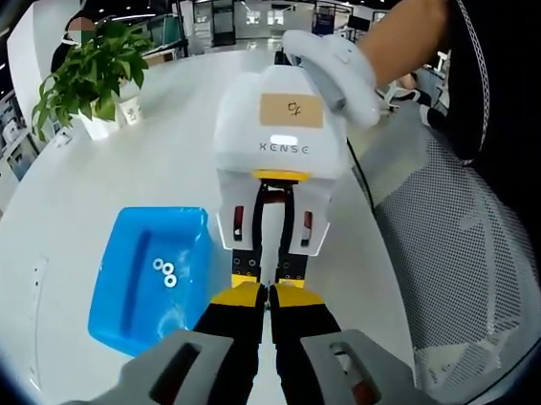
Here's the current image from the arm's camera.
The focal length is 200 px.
Can you tell me whether the point at 126,104 or the point at 331,52 is closer to the camera? the point at 331,52
Work out how far the point at 111,92 is from the camera's viewpoint. Measure in cm. 31 cm
Hey, which is nearer the camera, the point at 373,274 or the point at 162,59? the point at 373,274
Which sits closer to the camera, the point at 274,159 or the point at 155,61, in this frame? the point at 274,159
